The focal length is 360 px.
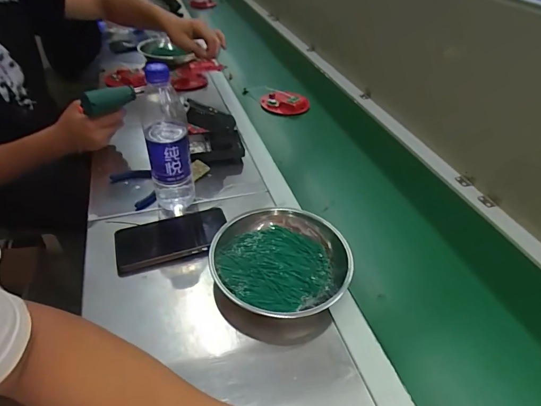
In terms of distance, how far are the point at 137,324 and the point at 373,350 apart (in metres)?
0.287

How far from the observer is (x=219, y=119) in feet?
2.300

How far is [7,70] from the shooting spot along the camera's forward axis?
887 mm

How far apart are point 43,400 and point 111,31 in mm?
1484

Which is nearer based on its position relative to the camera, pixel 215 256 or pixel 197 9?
pixel 215 256

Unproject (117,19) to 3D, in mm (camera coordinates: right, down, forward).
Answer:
(-465, -555, 1101)

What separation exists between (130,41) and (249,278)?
53.05 inches

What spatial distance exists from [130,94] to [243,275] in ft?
1.413

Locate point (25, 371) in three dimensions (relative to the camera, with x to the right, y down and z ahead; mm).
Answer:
(-229, 157, 340)

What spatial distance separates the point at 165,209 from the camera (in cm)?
61.0

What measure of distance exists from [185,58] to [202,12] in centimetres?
95.3

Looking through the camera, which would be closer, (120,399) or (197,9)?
(120,399)

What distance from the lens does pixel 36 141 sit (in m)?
0.747

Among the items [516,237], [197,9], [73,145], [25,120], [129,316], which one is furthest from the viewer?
[197,9]

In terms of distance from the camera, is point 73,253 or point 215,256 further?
point 73,253

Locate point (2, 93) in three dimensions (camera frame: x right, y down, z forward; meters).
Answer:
(-0.649, -0.266, 0.882)

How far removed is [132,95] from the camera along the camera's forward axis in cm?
68.9

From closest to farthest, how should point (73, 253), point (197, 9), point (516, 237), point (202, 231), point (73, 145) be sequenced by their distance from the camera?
point (202, 231) < point (516, 237) < point (73, 145) < point (73, 253) < point (197, 9)

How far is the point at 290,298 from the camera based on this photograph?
0.469 meters

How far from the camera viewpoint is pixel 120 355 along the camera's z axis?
350 mm

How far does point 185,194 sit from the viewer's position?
0.623 m

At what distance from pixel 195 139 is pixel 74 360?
505 mm

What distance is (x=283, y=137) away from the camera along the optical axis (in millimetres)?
958
